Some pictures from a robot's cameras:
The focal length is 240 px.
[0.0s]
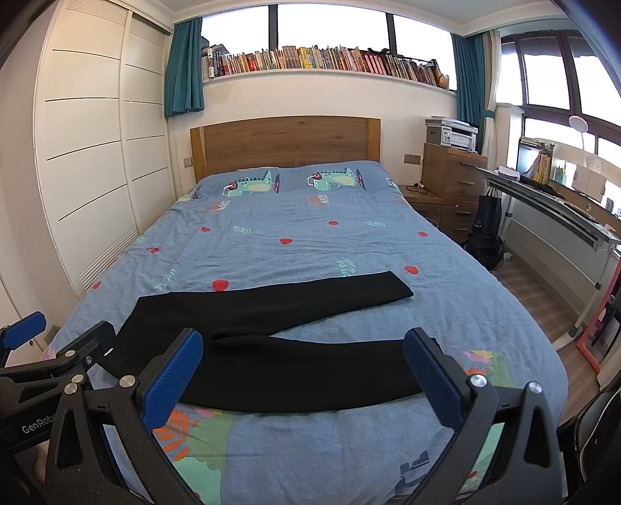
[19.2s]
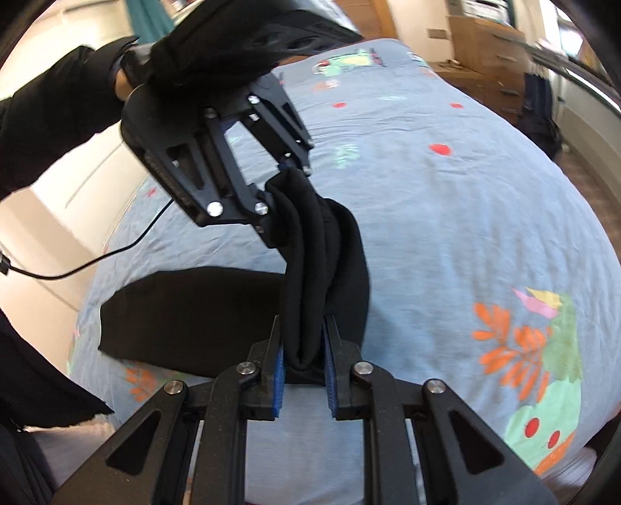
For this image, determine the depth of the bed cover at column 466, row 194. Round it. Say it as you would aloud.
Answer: Thirty centimetres
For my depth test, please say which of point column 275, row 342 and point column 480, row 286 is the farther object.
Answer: Point column 480, row 286
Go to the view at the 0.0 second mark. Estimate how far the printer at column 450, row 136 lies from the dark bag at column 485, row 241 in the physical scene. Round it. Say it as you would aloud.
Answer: Eighty-four centimetres
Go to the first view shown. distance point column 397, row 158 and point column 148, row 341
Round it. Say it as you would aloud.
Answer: Two hundred two centimetres
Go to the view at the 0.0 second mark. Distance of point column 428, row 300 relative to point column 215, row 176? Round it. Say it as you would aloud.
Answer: One hundred fifty-three centimetres
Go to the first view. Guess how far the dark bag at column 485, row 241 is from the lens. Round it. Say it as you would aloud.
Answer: One hundred twenty-four centimetres
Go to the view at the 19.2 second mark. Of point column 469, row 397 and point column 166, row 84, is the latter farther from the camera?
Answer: No
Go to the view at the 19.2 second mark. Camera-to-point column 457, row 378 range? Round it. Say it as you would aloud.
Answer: Eighteen centimetres
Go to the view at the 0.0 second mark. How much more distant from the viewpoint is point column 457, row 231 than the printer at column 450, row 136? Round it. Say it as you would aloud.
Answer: Twenty-five centimetres
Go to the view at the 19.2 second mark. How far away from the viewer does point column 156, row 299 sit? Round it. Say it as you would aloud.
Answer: Thirty-seven centimetres
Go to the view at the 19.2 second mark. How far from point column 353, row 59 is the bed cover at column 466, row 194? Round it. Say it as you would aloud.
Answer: One hundred ten centimetres
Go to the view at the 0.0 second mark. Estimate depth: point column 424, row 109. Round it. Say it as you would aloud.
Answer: One hundred fifty-two centimetres
